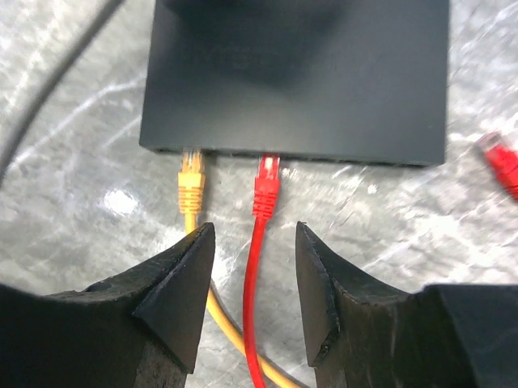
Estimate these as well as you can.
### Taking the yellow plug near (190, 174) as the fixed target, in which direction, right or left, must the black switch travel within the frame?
left

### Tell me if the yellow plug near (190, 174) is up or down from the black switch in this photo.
down

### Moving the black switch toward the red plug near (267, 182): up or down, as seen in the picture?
down

